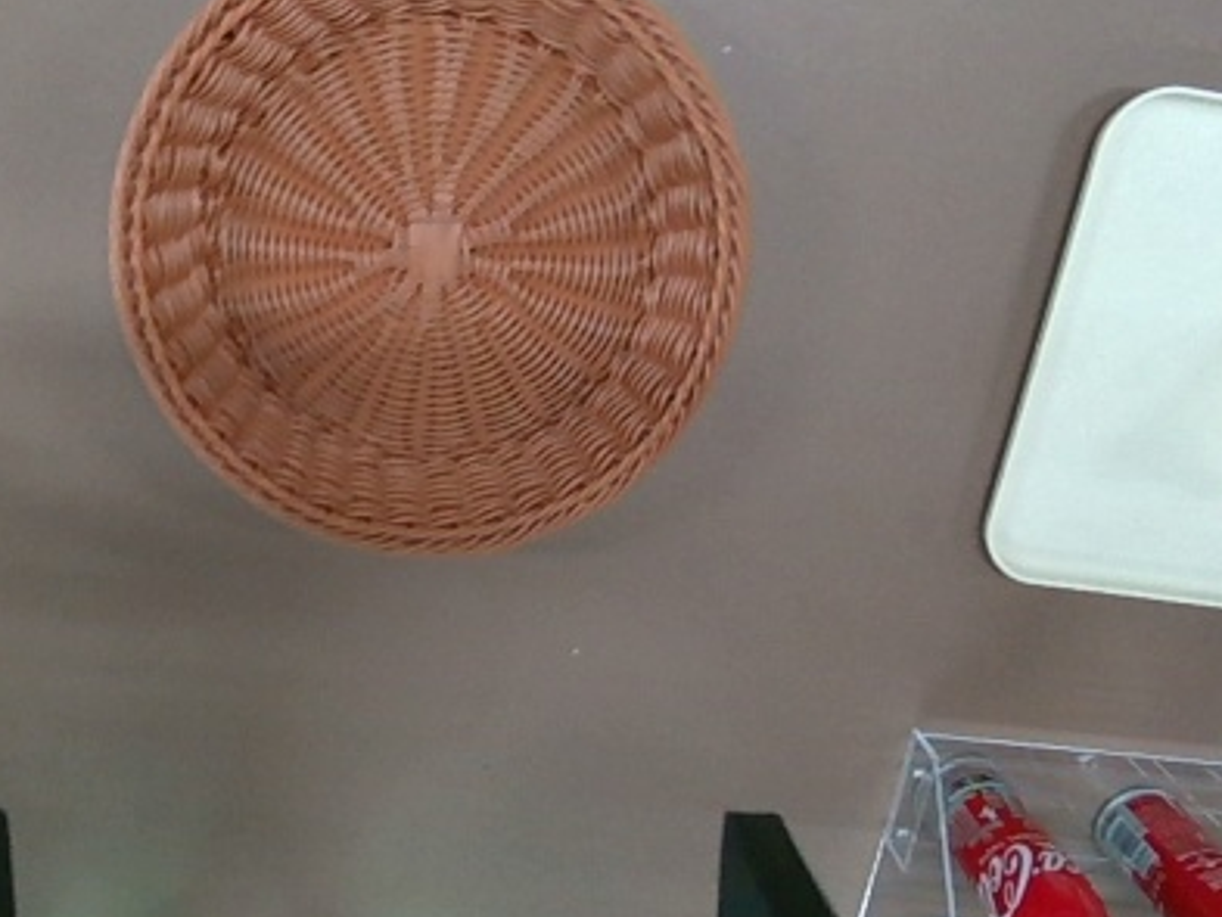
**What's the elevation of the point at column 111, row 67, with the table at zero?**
0.000 m

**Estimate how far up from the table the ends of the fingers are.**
0.470 m

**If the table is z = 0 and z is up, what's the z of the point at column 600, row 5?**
0.052 m

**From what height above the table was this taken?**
0.611 m

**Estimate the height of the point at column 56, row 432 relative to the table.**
0.000 m

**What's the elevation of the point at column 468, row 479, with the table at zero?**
0.027 m

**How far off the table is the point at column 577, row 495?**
0.054 m

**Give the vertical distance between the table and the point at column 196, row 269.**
0.020 m

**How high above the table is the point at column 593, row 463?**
0.047 m

